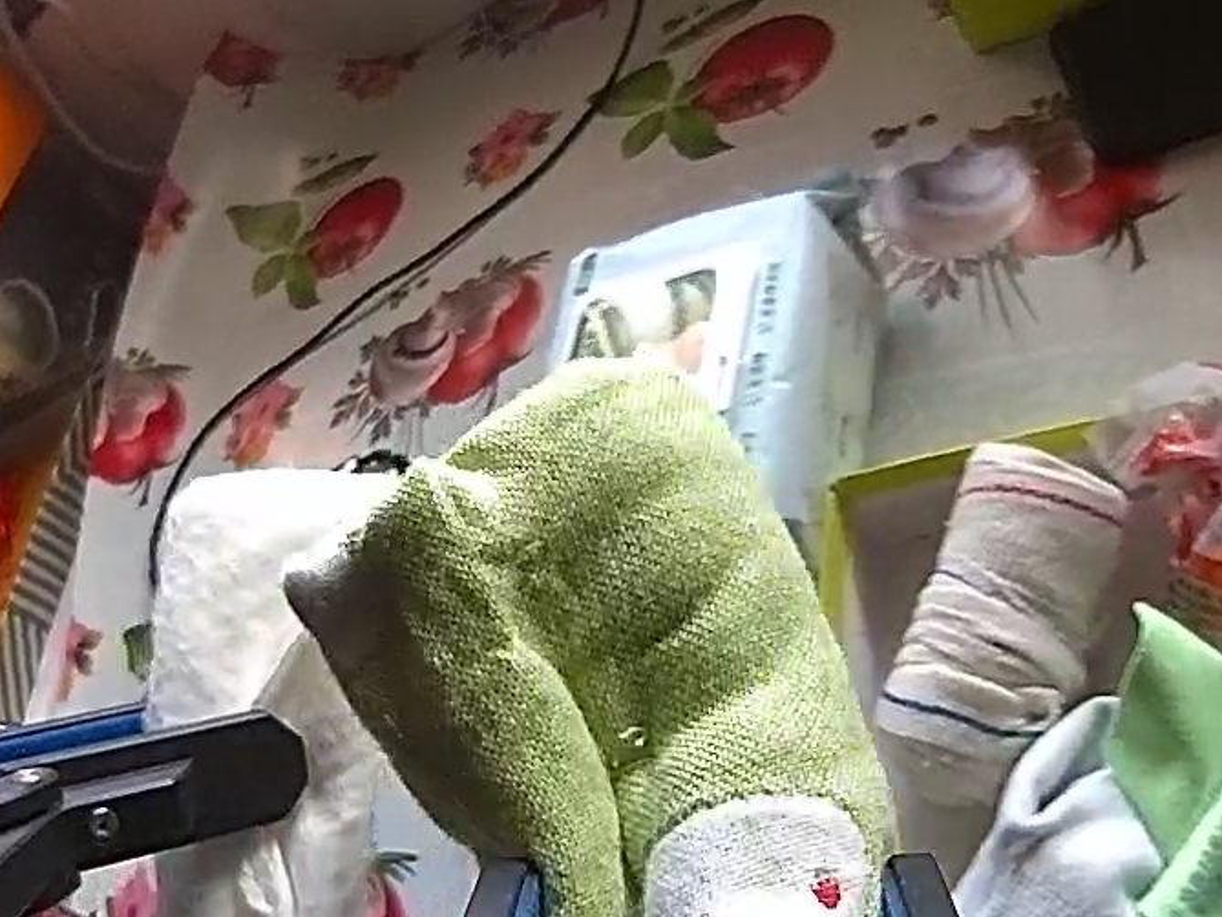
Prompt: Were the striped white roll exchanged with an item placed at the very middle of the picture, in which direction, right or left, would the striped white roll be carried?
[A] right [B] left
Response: [B]

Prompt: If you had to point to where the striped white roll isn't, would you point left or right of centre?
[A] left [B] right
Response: [A]

